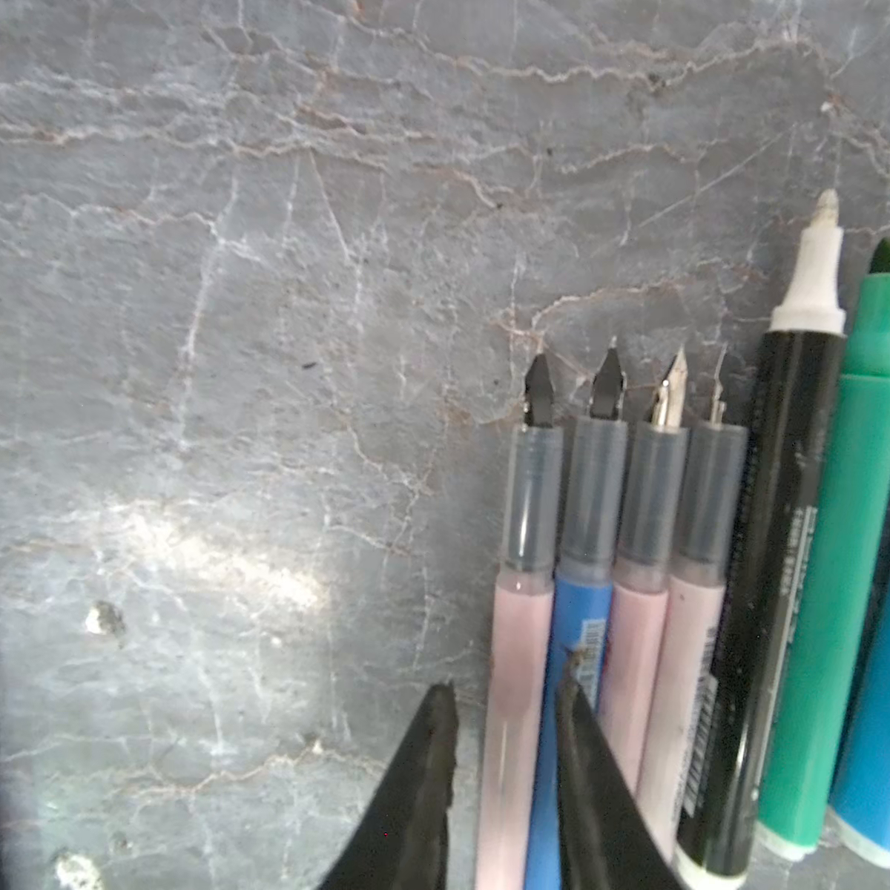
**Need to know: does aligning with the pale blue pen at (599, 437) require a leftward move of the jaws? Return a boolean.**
False

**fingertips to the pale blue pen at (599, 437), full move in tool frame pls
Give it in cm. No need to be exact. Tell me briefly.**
Shift 2 centimetres right, 4 centimetres up and 2 centimetres forward.

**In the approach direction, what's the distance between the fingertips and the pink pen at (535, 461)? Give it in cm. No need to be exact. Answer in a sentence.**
Moving straight along its axis, the tool tip reaches the level of the pink pen at (535, 461) after 2 centimetres.

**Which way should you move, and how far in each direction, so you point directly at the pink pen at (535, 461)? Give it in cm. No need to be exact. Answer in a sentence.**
Getting the TCP in line with the pink pen at (535, 461) takes 1 centimetre right and 4 centimetres up.

